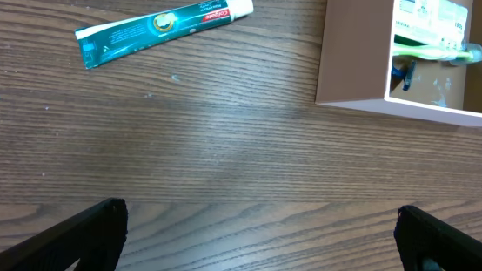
- How does the arm need to move the fingertips, in the gripper frame, to reach the teal toothpaste tube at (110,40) in cm? Leave out the unit. Use signs: + is left and up and forward.
= (12, 3, 16)
